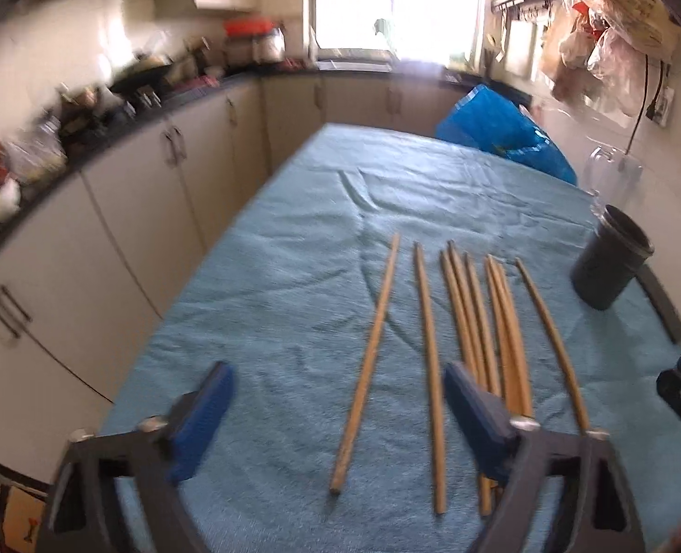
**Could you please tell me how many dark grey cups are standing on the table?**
There is one dark grey cup standing on the table.

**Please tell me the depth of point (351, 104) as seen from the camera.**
130.6 cm

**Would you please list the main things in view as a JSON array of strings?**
["wooden sticks", "blue tablecloth", "blue plastic bag", "dark grey cup", "clear pitcher", "cabinets", "countertop", "window", "hanging plastic bags", "gripper fingers"]

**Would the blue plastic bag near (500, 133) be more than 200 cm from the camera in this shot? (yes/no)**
no

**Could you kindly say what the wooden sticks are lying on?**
The wooden sticks are lying on the blue cloth that covers the table.

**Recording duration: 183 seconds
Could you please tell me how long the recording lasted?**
The recording lasted 183 seconds.

